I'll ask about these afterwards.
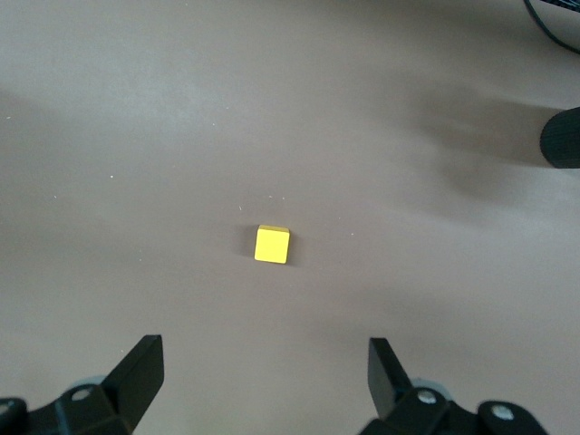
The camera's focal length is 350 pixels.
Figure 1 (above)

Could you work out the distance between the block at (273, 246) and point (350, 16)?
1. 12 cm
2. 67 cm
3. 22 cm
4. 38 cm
4. 38 cm
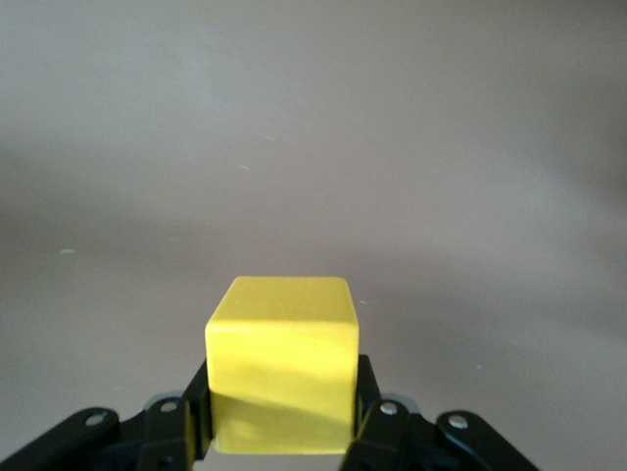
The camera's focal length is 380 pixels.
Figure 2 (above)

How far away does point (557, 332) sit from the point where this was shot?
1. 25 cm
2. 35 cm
2. 35 cm
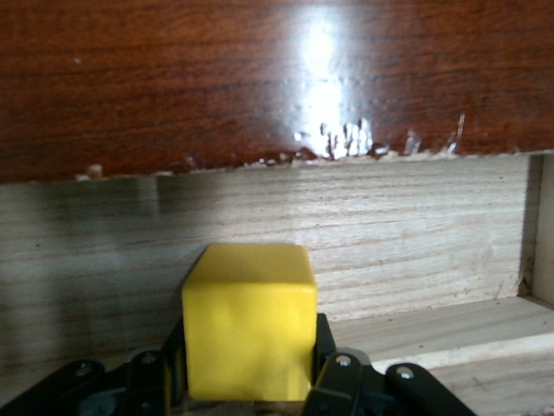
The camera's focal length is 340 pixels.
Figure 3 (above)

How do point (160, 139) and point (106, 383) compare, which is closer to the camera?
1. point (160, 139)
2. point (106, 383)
1. point (160, 139)
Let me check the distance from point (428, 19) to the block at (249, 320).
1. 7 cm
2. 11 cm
2. 11 cm
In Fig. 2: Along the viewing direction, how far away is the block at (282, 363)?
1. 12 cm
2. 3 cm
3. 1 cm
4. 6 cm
1. 12 cm
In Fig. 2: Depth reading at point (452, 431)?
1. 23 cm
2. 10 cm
2. 10 cm
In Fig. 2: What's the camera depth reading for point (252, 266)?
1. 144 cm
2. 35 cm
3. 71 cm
2. 35 cm
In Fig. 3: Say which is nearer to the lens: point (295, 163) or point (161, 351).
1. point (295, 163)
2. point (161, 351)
1. point (295, 163)
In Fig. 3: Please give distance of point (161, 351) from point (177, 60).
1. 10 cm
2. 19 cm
1. 10 cm
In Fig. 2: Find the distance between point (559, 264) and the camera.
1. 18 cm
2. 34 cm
2. 34 cm
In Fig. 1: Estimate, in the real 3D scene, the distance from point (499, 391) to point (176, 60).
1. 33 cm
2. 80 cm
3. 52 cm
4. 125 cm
2. 80 cm
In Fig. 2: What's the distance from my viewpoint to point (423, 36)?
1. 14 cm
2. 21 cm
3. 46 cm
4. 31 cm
4. 31 cm
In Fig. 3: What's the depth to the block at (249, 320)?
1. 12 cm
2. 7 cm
1. 12 cm
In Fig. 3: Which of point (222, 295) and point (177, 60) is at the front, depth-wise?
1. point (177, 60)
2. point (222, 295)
1. point (177, 60)
